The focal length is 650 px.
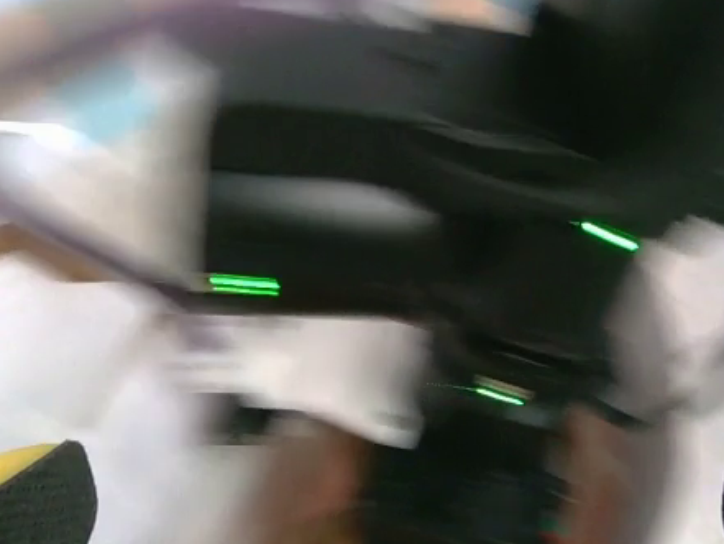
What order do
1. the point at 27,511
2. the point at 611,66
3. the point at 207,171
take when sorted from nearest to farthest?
1. the point at 27,511
2. the point at 611,66
3. the point at 207,171

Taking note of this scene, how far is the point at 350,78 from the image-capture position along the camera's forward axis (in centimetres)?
13.1

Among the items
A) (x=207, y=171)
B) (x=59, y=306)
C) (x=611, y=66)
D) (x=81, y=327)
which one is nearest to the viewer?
(x=611, y=66)

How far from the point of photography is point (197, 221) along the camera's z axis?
137mm

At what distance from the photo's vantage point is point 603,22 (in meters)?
0.109

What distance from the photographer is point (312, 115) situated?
0.407 feet

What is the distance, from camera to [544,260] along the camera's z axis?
151 mm

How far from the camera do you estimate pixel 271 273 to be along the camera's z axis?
0.143 meters

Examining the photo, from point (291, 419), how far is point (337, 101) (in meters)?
0.135

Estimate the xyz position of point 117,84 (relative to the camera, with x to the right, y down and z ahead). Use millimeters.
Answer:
(-255, -196, 678)

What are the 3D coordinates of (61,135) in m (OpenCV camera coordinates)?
(-0.300, -0.137, 0.656)

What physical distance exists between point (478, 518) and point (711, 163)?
5.28 inches

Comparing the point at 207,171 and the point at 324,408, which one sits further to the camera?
the point at 324,408

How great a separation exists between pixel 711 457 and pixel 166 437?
0.393m

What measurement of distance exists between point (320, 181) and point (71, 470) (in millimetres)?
70

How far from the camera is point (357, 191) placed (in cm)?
13.7

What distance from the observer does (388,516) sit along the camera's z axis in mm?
196

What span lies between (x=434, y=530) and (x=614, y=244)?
0.340 ft

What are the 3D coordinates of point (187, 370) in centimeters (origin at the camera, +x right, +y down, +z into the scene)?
(-5.8, 3.3, 22.3)

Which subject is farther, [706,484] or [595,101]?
[706,484]

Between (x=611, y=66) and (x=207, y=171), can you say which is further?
(x=207, y=171)

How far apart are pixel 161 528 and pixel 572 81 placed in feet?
1.323

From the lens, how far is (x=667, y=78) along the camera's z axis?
10.4cm
